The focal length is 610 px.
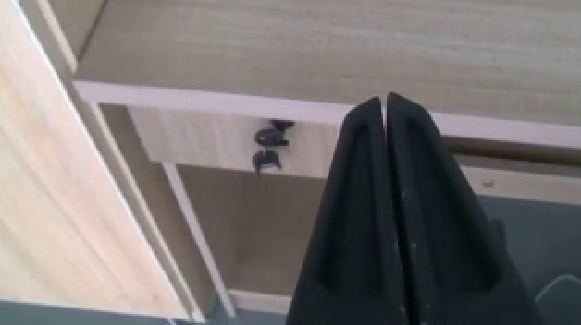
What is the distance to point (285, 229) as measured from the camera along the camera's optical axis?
1.094 meters

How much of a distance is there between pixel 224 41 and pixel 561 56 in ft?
0.967

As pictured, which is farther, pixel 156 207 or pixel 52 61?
pixel 156 207

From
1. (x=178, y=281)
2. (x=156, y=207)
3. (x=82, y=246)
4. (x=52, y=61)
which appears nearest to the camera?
(x=52, y=61)

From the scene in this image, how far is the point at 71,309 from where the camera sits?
121.2 cm

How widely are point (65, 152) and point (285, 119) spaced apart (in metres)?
0.252

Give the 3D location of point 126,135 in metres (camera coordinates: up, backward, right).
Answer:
(0.027, -0.630, -0.166)

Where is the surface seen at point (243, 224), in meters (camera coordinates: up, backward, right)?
(-0.110, -1.082, -0.081)

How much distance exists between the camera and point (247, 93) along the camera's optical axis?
50.1cm

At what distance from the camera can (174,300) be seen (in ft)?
3.285

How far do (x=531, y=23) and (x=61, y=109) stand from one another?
1.423ft

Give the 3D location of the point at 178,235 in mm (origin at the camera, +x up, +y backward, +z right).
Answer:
(-102, -854, -153)

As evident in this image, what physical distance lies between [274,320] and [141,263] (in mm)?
388

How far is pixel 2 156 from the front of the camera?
657 mm

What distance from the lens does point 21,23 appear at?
18.37 inches

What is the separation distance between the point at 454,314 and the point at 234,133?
50.7 centimetres

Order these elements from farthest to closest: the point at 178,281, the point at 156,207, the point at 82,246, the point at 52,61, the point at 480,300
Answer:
the point at 178,281 > the point at 82,246 > the point at 156,207 > the point at 52,61 > the point at 480,300

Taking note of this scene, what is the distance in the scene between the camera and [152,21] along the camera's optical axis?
551mm

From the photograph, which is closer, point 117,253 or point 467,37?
point 467,37

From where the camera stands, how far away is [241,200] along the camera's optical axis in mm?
1052

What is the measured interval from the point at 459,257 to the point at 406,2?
0.510 m

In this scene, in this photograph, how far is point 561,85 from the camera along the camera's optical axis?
19.64 inches
